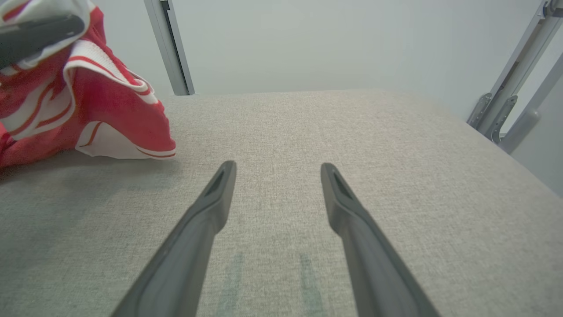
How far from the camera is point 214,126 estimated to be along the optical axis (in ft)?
0.919

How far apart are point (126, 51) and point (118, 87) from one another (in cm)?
57.0

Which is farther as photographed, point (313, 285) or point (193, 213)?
point (313, 285)

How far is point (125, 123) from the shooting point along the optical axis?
6.88 inches

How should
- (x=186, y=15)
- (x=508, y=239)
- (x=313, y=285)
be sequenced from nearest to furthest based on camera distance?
(x=313, y=285) < (x=508, y=239) < (x=186, y=15)

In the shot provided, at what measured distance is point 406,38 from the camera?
583 mm

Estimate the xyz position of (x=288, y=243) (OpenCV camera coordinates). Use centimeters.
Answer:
(0.6, 6.5, 15.9)

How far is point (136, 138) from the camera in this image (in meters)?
0.184

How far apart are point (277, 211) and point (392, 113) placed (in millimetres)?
240

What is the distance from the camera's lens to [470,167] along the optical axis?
226 mm

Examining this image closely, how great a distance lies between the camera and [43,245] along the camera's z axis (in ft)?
0.508

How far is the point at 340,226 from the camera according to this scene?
0.269 ft

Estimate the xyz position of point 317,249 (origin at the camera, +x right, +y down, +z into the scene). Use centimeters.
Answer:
(2.7, 6.9, 15.6)

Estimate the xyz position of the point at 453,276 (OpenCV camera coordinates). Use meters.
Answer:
(0.120, 0.084, 0.143)

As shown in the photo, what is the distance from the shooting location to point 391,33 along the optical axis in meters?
0.575

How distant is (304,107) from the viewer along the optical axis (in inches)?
12.88

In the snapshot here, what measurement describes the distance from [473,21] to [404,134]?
57.7 centimetres

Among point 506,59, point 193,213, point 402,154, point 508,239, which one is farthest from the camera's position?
point 506,59

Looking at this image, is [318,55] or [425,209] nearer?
[425,209]

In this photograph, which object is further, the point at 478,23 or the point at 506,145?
the point at 506,145

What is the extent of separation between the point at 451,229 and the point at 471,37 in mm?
699

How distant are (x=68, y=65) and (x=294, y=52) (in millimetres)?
561

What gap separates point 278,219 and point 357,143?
13.8 cm
